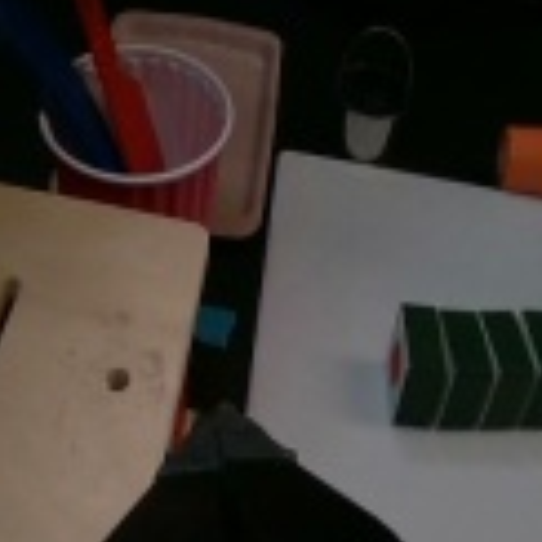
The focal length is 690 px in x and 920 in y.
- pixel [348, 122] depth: 50cm
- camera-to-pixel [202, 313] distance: 40cm
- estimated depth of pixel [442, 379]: 35cm
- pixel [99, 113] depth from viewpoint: 36cm
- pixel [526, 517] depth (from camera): 34cm
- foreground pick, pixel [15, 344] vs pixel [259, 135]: pixel [15, 344]
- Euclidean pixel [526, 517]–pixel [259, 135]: 27cm
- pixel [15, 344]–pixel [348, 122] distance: 31cm
